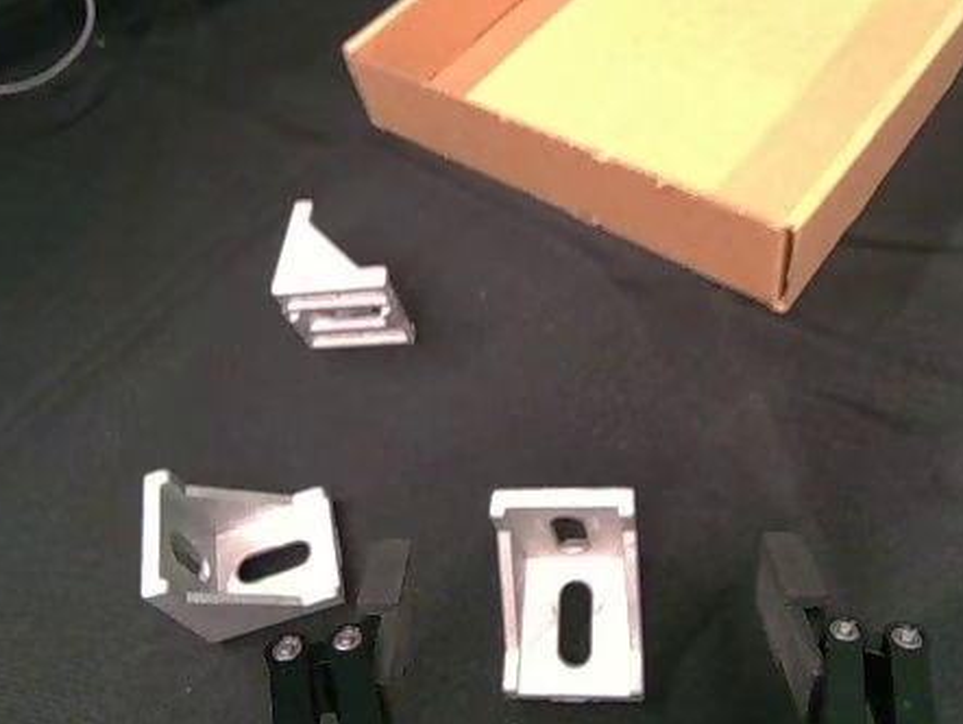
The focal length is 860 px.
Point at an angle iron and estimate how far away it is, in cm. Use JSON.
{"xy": [571, 618], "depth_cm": 22.6}
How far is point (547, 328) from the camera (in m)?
0.29
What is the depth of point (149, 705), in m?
0.23
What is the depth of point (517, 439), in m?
0.27
